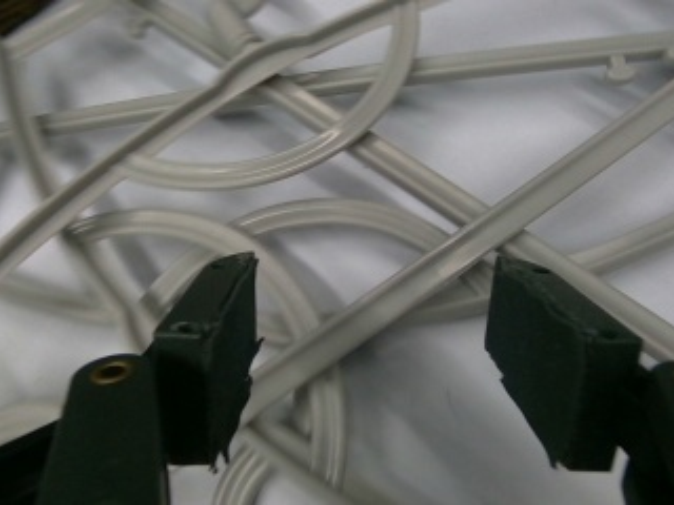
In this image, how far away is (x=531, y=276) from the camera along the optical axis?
8.9 centimetres

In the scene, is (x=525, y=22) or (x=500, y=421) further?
(x=525, y=22)

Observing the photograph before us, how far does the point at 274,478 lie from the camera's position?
0.454 ft

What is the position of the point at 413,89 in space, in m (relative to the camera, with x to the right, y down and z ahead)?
(0.032, -0.069, 0.194)

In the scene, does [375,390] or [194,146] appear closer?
[375,390]

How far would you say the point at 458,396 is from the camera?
143mm

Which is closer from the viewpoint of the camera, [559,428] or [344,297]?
[559,428]

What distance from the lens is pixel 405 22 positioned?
167 millimetres

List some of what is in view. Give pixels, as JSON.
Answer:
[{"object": "straight hanger bar", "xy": [514, 215]}]

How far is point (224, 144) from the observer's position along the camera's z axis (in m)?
0.193

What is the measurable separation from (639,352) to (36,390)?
0.179m

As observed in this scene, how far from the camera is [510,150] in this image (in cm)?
17.6

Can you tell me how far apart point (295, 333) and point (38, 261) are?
0.113 metres

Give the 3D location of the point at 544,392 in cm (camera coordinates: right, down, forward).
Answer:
(3.6, 2.4, 7.9)

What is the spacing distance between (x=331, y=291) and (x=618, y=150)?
0.104m

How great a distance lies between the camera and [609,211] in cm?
16.2

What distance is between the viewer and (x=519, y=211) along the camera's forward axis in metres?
0.140

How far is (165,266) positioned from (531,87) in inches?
6.40
